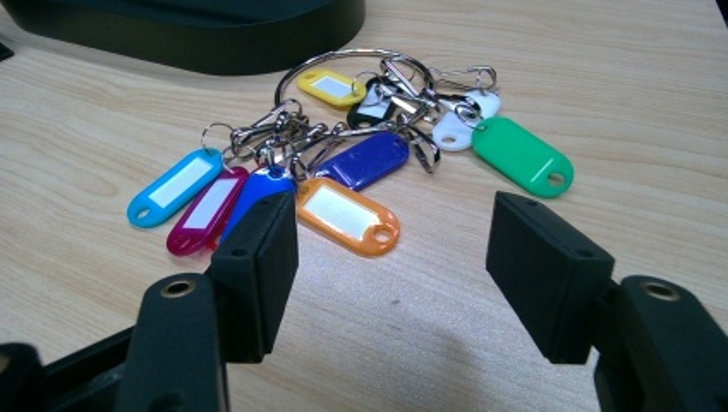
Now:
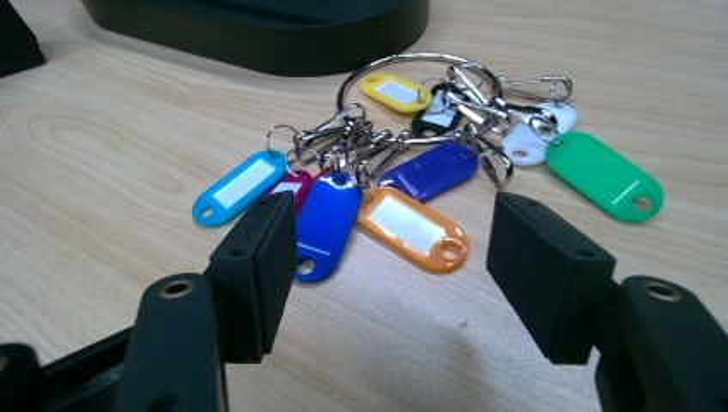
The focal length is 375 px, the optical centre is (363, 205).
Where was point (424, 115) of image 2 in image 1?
[360, 108]
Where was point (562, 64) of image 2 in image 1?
[489, 55]
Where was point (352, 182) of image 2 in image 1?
[287, 175]
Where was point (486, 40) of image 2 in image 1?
[420, 35]
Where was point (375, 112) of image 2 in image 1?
[311, 107]
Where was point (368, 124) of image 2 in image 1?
[303, 119]
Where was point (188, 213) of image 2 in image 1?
[122, 216]
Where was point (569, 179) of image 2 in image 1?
[492, 161]
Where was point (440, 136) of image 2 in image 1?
[373, 127]
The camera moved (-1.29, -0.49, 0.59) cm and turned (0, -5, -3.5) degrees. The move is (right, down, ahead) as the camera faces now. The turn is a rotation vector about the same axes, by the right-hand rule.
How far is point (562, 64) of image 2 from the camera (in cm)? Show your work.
Same point in image 1: (489, 55)
Lens distortion: small
Without the rotation = (489, 55) rotated by (0, 5, 3.5) degrees = (536, 59)
Shift in x = 536 - 562 = -26 px
Pixels from centre = 536 - 363 = 173 px
Depth = (focal length * move right - pixels from centre * move ahead) / shift = (375 * (-1.29) - 173 * 0.59) / (-26) = (-483.75 - 102.07) / (-26) = -585.82 / (-26) = 22.5 cm
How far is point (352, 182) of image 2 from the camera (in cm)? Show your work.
Same point in image 1: (287, 175)
Lens distortion: small
Without the rotation = (287, 175) rotated by (0, 5, 3.5) degrees = (322, 172)
Shift in x = 322 - 352 = -30 px
Pixels from centre = 322 - 363 = -41 px
Depth = (focal length * move right - pixels from centre * move ahead) / shift = (375 * (-1.29) - (-41) * 0.59) / (-30) = (-483.75 - (-24.19)) / (-30) = -459.56 / (-30) = 15.3 cm
